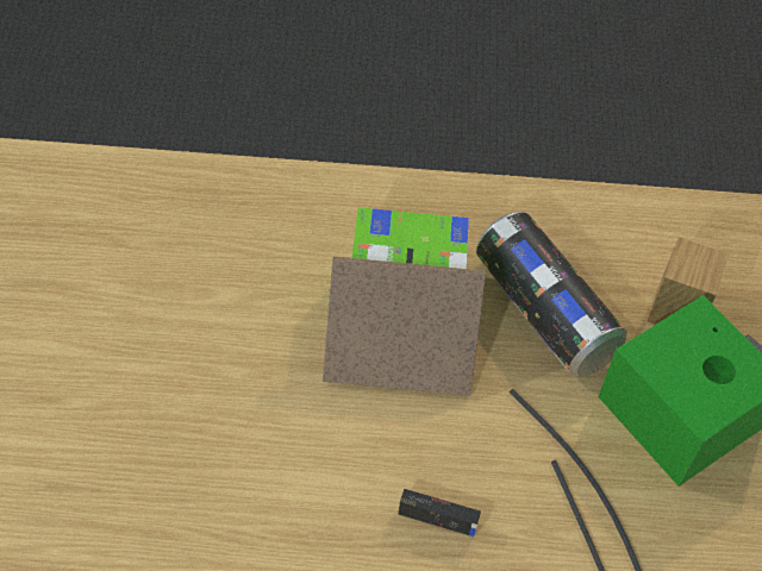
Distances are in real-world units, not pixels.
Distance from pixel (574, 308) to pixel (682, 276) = 8.8cm
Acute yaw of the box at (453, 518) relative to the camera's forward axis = 77°
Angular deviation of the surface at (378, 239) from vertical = 90°
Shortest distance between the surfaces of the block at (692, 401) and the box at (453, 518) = 14.0cm
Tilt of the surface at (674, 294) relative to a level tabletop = 90°
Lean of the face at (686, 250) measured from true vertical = 90°
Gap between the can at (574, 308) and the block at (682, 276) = 3.9cm
